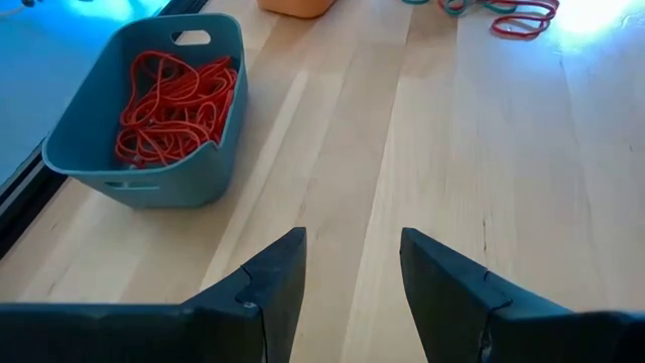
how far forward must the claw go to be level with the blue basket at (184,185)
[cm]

Something like 9.2 cm.

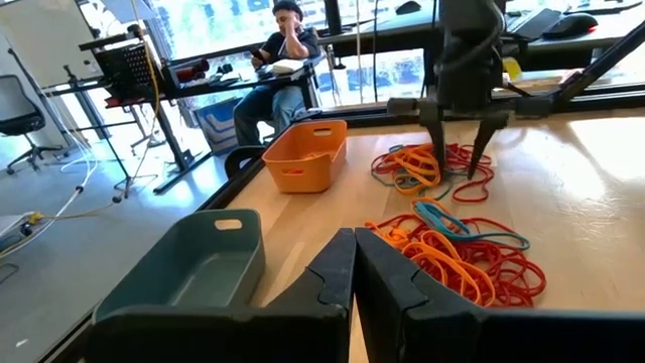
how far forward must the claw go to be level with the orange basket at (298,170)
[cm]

Something like 34.8 cm.

